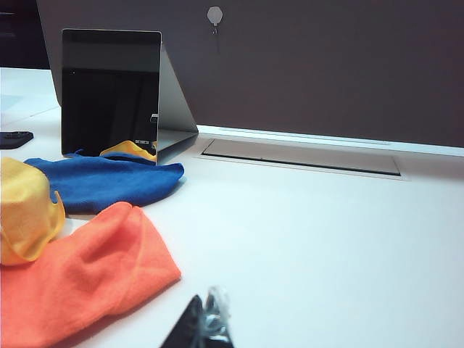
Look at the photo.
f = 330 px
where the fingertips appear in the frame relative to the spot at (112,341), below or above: above
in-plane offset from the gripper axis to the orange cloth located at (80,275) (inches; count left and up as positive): (+5, -6)
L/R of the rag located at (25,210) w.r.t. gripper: left
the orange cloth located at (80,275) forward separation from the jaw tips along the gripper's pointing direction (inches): 6
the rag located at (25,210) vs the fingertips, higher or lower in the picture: higher
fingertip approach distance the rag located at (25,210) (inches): 8
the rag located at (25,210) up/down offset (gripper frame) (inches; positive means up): -5
